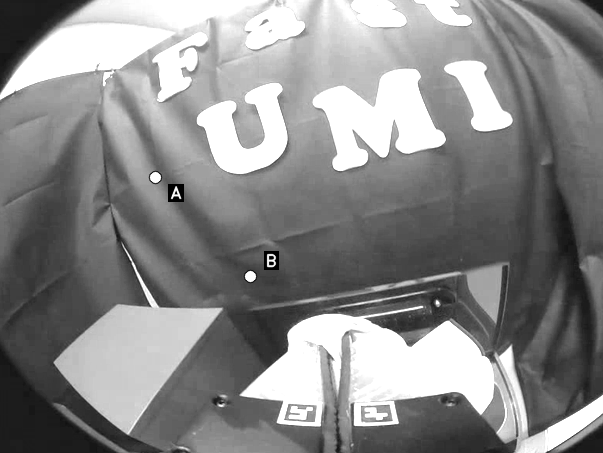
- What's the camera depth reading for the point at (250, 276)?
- From the lens, the point at (250, 276) is about 89.7 cm away.
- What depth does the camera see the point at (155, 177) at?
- In this image, the depth of the point at (155, 177) is roughly 81.3 cm.
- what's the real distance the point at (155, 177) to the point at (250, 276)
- The distance from the point at (155, 177) to the point at (250, 276) is 54.7 cm.
